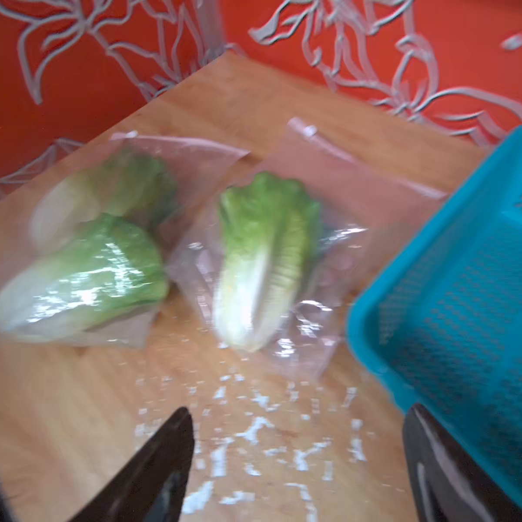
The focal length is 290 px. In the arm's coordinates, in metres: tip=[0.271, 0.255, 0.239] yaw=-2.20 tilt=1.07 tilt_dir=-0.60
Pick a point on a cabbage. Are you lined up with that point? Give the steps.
Cabbage: pixel (270, 216)
Going straight down, the gripper lands at: (314, 455)
Gap right in the picture ≈ -0.041 m
Gap up in the picture ≈ 0.195 m
Picture right, in the arm's axes = (cos(yaw), sin(yaw)) = (cos(-2.20), sin(-2.20)) = (-0.589, -0.808)
Picture up, in the arm's axes = (-sin(yaw), cos(yaw)) = (0.808, -0.589)
Move = gap right × picture right + gap up × picture up = -0.041 × (-0.589, -0.808) + 0.195 × (0.808, -0.589) = (0.182, -0.082) m
New position = tip + move = (0.271, 0.255) + (0.182, -0.082) = (0.453, 0.173) m
Length of the move = √(0.182² + (-0.082)²) = 0.200 m
Lined up (within 0.02 m)? 0.200 ≥ 0.02, so no
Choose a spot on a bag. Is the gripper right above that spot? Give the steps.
Bag: pixel (290, 240)
Going straight down, the gripper lands at: (314, 455)
Gap right in the picture ≈ -0.020 m
Gap up in the picture ≈ 0.175 m
Picture right, in the arm's axes = (cos(yaw), sin(yaw)) = (cos(-2.20), sin(-2.20)) = (-0.589, -0.808)
Picture up, in the arm's axes = (-sin(yaw), cos(yaw)) = (0.808, -0.589)
Move = gap right × picture right + gap up × picture up = -0.020 × (-0.589, -0.808) + 0.175 × (0.808, -0.589) = (0.153, -0.087) m
New position = tip + move = (0.271, 0.255) + (0.153, -0.087) = (0.424, 0.168) m
Length of the move = √(0.153² + (-0.087)²) = 0.176 m
Lined up (within 0.02 m)? 0.176 ≥ 0.02, so no
